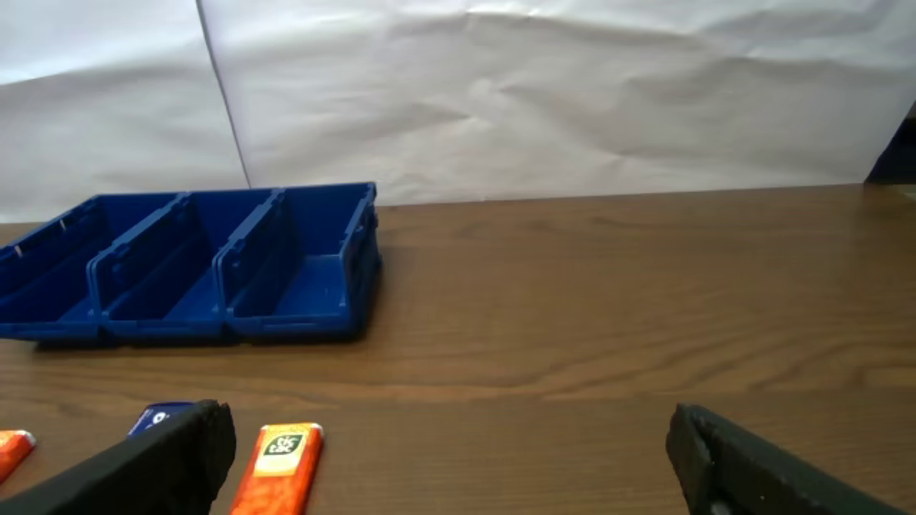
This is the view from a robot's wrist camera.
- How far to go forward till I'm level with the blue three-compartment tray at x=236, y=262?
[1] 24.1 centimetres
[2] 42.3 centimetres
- 1
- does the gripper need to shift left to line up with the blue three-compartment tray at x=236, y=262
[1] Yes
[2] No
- 1
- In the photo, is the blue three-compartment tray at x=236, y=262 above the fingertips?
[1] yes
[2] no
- 1
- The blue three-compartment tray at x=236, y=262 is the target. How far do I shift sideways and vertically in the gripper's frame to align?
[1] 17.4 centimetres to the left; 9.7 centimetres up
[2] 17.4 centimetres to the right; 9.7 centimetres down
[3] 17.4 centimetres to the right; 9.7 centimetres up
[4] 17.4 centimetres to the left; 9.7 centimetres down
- 4
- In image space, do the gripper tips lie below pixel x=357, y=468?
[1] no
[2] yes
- 1
